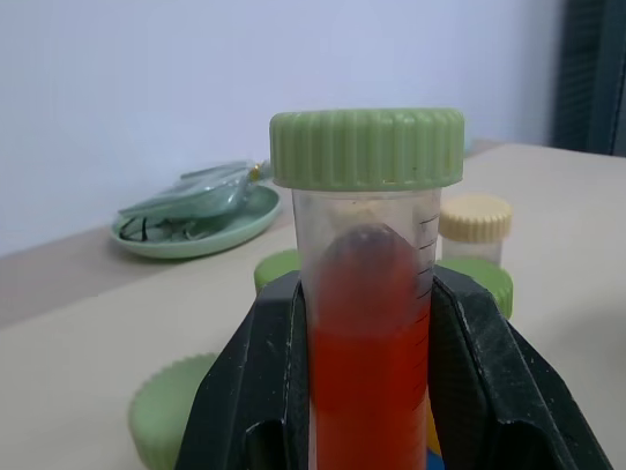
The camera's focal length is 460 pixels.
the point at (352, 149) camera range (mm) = 71
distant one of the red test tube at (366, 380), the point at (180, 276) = point at (180, 276)
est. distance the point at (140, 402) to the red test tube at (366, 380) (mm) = 58
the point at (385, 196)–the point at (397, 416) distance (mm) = 43
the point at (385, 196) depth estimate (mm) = 74
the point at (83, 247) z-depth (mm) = 521
